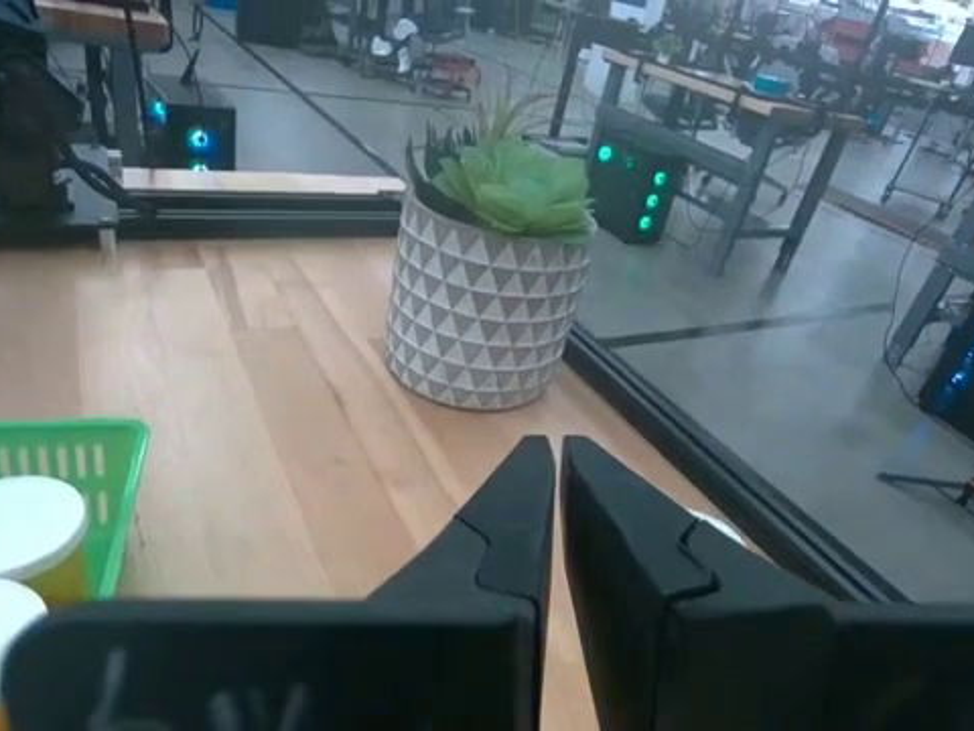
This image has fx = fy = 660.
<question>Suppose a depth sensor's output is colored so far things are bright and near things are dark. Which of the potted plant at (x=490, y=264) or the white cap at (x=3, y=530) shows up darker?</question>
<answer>the white cap</answer>
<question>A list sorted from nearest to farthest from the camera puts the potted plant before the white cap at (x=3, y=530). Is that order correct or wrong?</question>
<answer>wrong</answer>
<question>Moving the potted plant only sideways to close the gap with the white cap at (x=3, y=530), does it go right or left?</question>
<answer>left</answer>
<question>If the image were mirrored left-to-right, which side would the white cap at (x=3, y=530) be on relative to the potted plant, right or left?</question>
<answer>right</answer>
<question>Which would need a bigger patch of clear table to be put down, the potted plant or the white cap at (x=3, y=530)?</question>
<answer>the potted plant</answer>
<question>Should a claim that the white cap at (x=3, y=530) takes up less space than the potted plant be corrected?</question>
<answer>no</answer>
